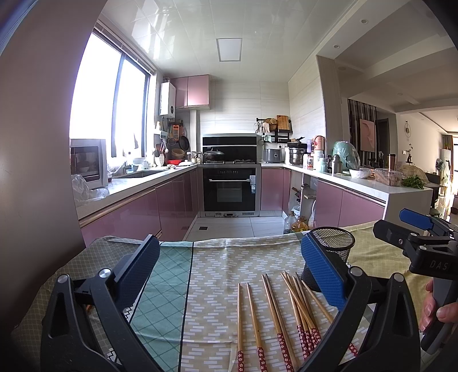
Is the oven at pixel (x=229, y=189)'s width bigger than 40 cm?
A: Yes
B: No
-> A
Please report the distance between the lens and the oven at pixel (x=229, y=189).
A: 471 cm
B: 250 cm
C: 133 cm
-> B
